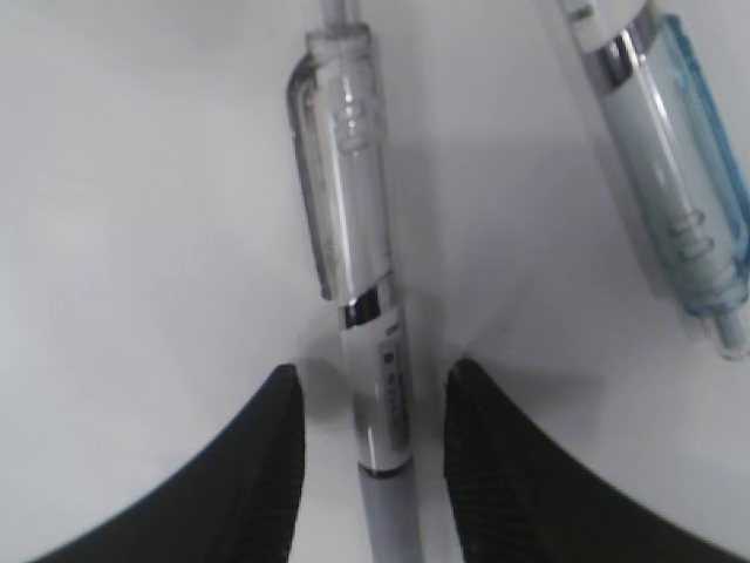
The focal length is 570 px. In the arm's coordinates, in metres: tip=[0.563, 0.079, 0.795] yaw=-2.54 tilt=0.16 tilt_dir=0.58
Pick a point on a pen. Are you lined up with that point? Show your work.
Pen: at (334, 102)
Going straight down, the gripper lands at: (372, 380)
Error right in the picture ≈ -0.007 m
Error up in the picture ≈ 0.057 m
Picture right, in the arm's axes = (cos(yaw), sin(yaw)) = (cos(-2.54), sin(-2.54)) = (-0.824, -0.566)
Picture up, in the arm's axes = (-sin(yaw), cos(yaw)) = (0.566, -0.824)
Move = error right × picture right + error up × picture up = -0.007 × (-0.824, -0.566) + 0.057 × (0.566, -0.824) = (0.038, -0.043) m
Target = tip + move = (0.563, 0.079) + (0.038, -0.043) = (0.601, 0.036) m
Distance to move = √(0.038² + (-0.043)²) = 0.057 m
Lined up (within 0.02 m)? 0.057 ≥ 0.02, so no
